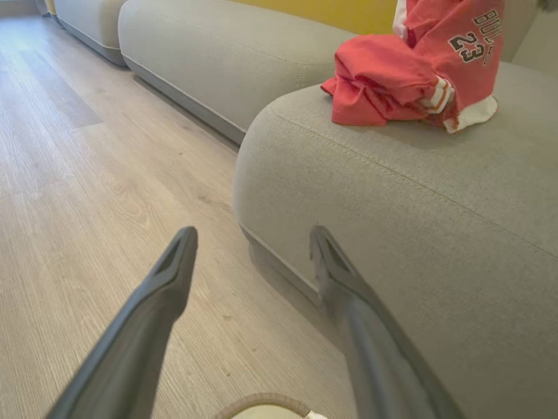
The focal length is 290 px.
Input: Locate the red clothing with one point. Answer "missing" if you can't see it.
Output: 384,88
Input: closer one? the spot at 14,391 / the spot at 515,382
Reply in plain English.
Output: the spot at 515,382
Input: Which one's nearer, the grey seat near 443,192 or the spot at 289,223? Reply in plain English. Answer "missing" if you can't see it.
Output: The grey seat near 443,192, by the look of it.
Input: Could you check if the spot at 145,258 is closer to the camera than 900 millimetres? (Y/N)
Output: Y
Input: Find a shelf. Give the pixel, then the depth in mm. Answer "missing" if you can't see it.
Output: missing
